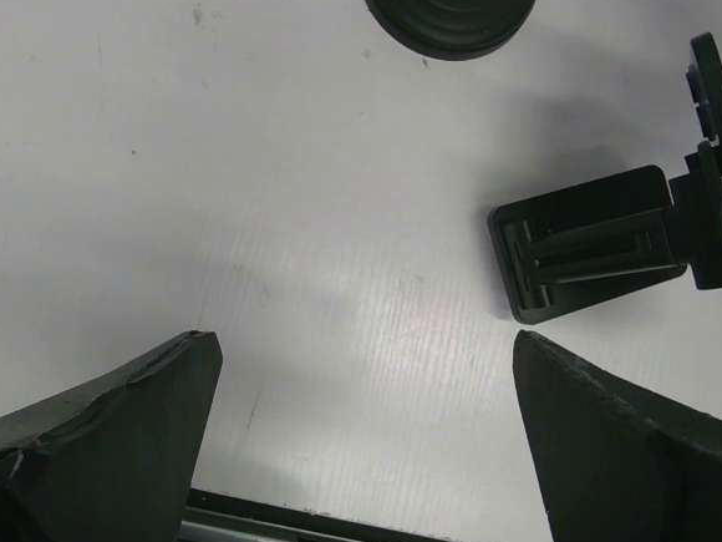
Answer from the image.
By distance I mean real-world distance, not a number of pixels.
The Euclidean distance from the spot at column 542, row 18 to the spot at column 423, row 92 measures 93 millimeters.
The Euclidean distance from the spot at column 691, row 452 to the spot at column 208, row 380 measures 114 millimeters.
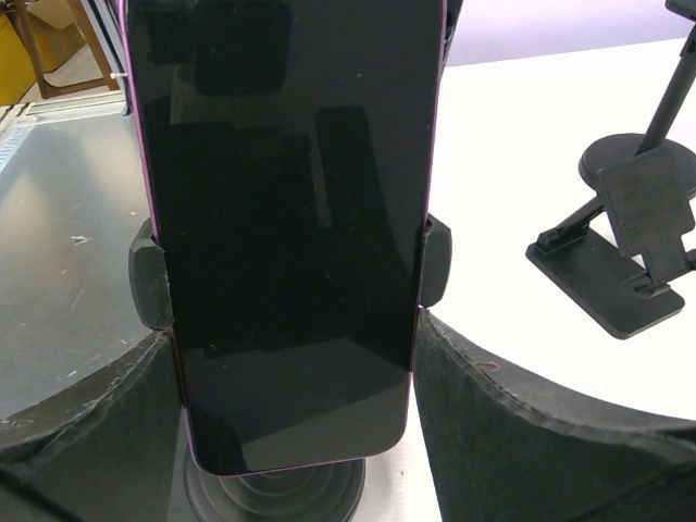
The Euclidean distance from the spot at column 195, row 75 to the spot at column 114, row 422 measures 71 millimeters.
The Euclidean distance from the spot at column 83, row 152 to the spot at column 681, row 151 measures 773 millimeters.
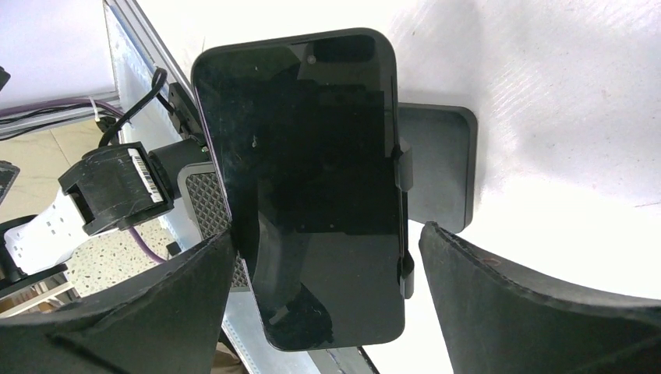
The Euclidean distance from the spot at column 31, row 246 to the spot at column 469, row 259 measures 489 millimeters.
The Euclidean distance from the spot at column 312, row 319 to the spot at column 114, row 185 measures 275 millimeters.
